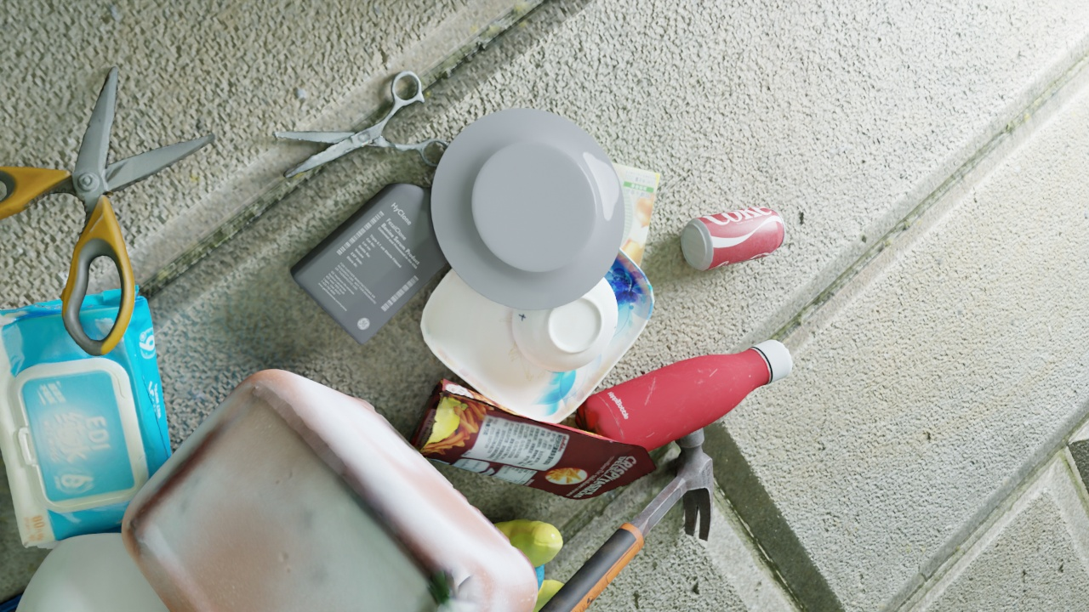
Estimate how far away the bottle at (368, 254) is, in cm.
67.8
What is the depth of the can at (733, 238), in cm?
79.7
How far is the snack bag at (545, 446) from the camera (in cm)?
72.1
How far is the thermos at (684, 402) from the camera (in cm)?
80.1
